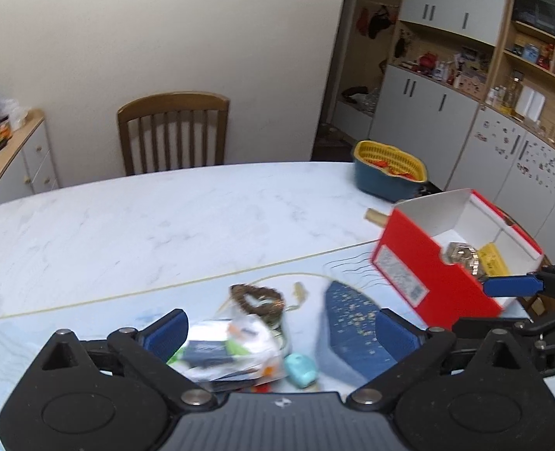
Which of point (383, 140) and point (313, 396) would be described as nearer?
point (313, 396)

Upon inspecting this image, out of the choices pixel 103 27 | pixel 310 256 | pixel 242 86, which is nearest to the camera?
pixel 310 256

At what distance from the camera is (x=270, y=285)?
15.37 inches

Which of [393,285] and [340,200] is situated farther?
[340,200]

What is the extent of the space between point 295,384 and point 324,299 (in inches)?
5.24

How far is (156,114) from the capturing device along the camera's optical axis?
1.044 metres

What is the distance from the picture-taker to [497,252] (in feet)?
1.342

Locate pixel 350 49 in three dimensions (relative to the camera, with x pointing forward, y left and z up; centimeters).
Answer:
(271.0, -79.1, 196.0)

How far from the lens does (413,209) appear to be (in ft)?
1.389

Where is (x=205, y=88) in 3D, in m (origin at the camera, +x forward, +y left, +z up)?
(1.120, 0.307, 0.588)

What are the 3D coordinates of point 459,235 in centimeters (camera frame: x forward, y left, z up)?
(55.8, -40.7, -1.6)

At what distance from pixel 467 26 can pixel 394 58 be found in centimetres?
88.5

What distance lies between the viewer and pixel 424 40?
6.984 feet

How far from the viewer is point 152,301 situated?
0.338 m

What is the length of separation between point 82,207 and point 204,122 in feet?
2.606

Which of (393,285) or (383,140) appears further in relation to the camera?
(383,140)

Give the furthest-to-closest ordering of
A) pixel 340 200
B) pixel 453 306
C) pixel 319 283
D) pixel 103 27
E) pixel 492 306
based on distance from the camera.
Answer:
pixel 103 27
pixel 340 200
pixel 319 283
pixel 453 306
pixel 492 306

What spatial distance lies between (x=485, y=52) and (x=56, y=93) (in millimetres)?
2840

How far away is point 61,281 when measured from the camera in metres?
0.329

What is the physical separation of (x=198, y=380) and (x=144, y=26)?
1.179m

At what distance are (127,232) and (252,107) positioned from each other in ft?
3.343

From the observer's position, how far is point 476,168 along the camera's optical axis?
1.753 meters

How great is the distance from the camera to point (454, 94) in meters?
1.774
